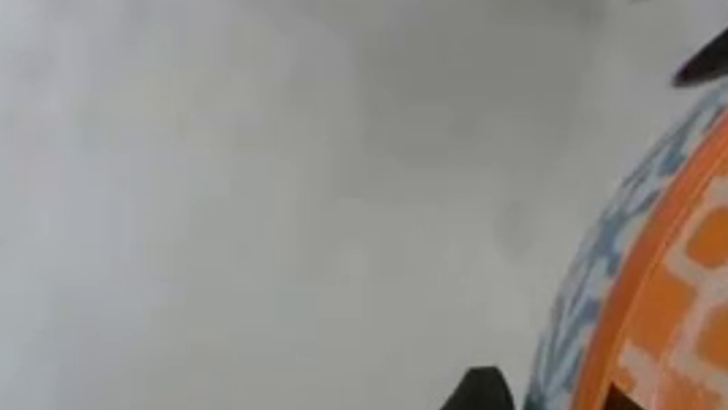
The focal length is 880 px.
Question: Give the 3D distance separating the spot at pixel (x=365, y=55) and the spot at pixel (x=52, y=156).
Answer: 11.1 cm.

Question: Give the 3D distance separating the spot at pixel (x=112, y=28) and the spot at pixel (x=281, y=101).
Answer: 5.8 cm.

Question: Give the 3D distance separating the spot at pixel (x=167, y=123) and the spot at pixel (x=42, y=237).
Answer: 5.3 cm.

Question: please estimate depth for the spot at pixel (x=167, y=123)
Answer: 29.6 cm.

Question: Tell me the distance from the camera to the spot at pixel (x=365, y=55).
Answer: 32.3 cm.

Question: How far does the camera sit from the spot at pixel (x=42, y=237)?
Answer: 27.7 cm.

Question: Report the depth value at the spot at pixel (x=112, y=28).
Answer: 29.6 cm.

